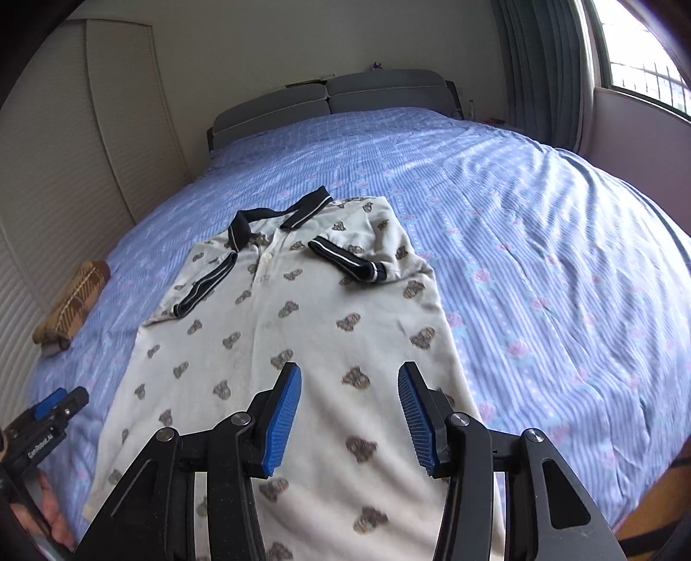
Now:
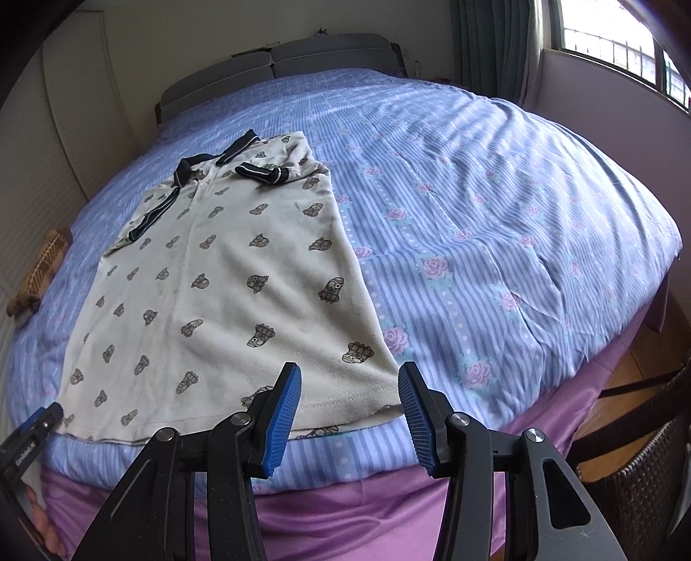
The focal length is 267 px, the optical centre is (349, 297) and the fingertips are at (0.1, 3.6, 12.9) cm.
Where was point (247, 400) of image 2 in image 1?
out of view
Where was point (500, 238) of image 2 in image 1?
[613, 383]
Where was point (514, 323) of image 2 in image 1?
[608, 480]
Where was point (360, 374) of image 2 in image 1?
out of view
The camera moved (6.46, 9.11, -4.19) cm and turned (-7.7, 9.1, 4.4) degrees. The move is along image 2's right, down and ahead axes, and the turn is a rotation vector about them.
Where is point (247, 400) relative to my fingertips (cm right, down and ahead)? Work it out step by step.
Same point in image 1: out of view, so can't triangulate
Depth ≈ 14.2 cm
Right of the camera ≈ -6.1 cm
Down from the camera ≈ 6.1 cm
From the fingertips = (right, down, depth) - fingertips = (-6.1, 6.1, 14.2) - (0.1, 3.6, 12.9) = (-6.2, 2.5, 1.3) cm
Would the fingertips close on that exact spot? no
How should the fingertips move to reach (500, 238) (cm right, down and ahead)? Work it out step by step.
Same point in image 1: (613, 383)
Lens distortion: too large to triangulate
Depth ≈ 21.4 cm
Right of the camera ≈ 14.0 cm
Down from the camera ≈ -5.4 cm
From the fingertips = (right, down, depth) - fingertips = (14.0, -5.4, 21.4) - (0.1, 3.6, 12.9) = (13.9, -9.0, 8.5) cm
Would the fingertips close on that exact spot? no
